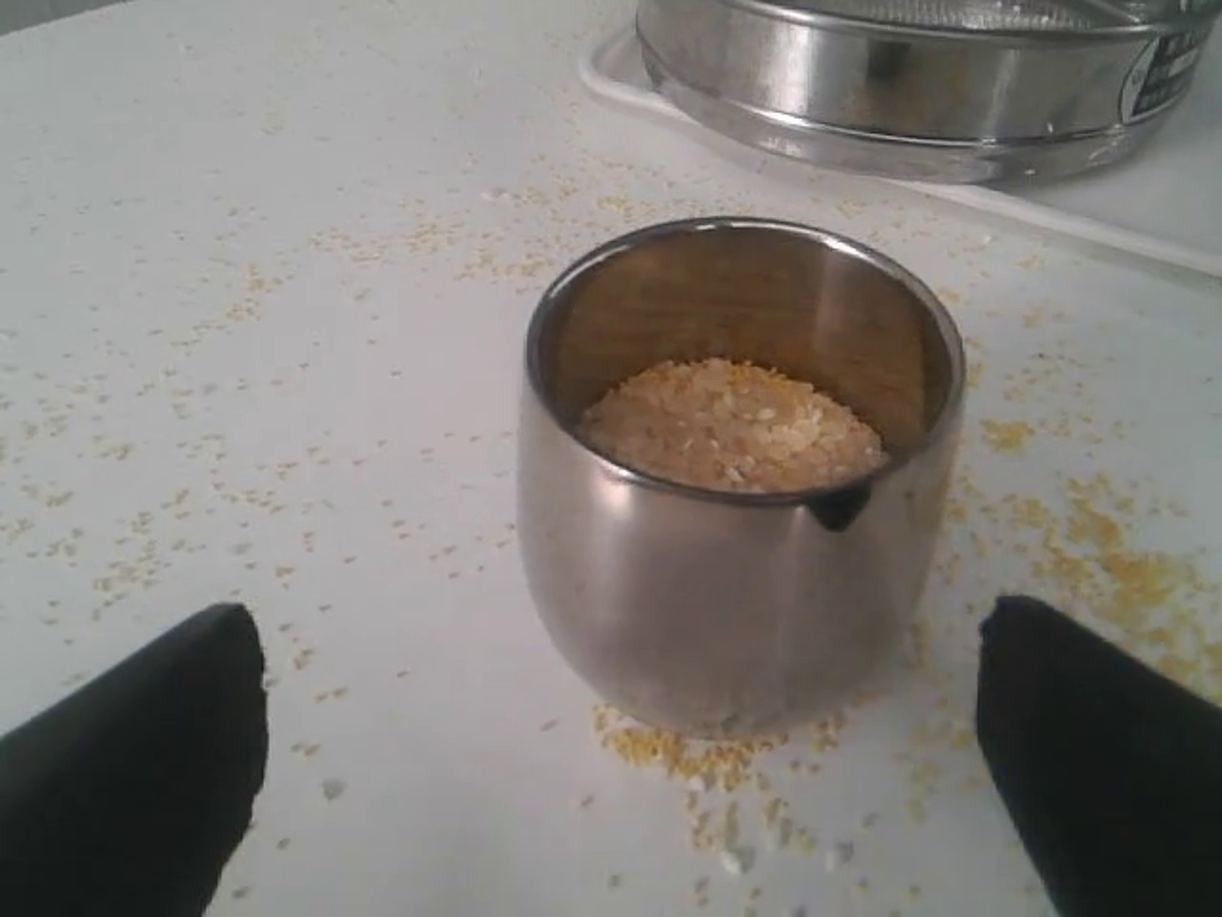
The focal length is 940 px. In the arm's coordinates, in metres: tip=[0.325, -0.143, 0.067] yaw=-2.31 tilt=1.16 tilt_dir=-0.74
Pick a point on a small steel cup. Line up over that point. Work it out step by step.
Small steel cup: at (715, 612)
Where the gripper would land: (619, 864)
Offset right in the image ~ 0.015 m
Offset up in the image ~ 0.016 m
Image right, in the arm's axes = (cos(yaw), sin(yaw)) = (cos(-2.31), sin(-2.31)) = (-0.674, -0.739)
Image up, in the arm's axes = (-sin(yaw), cos(yaw)) = (0.739, -0.674)
Move = offset right * image right + offset up * image up = 0.015 * (-0.674, -0.739) + 0.016 * (0.739, -0.674) = (0.002, -0.022) m
Goal = tip + move = (0.325, -0.143) + (0.002, -0.022) = (0.327, -0.165) m
Distance to move = sqrt(0.002**2 + (-0.022)**2) = 0.022 m
Lined up before moving (within 0.02 m)? 0.022 >= 0.02, so no
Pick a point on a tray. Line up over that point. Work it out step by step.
Tray: at (1152, 205)
Where the gripper would land: (619, 864)
Offset right in the image ~ 0.171 m
Offset up in the image ~ 0.199 m
Image right, in the arm's axes = (cos(yaw), sin(yaw)) = (cos(-2.31), sin(-2.31)) = (-0.674, -0.739)
Image up, in the arm's axes = (-sin(yaw), cos(yaw)) = (0.739, -0.674)
Move = offset right * image right + offset up * image up = 0.171 * (-0.674, -0.739) + 0.199 * (0.739, -0.674) = (0.032, -0.260) m
Goal = tip + move = (0.325, -0.143) + (0.032, -0.260) = (0.357, -0.403) m
Distance to move = sqrt(0.032**2 + (-0.260)**2) = 0.262 m
Lined up before moving (within 0.02 m)? 0.262 >= 0.02, so no
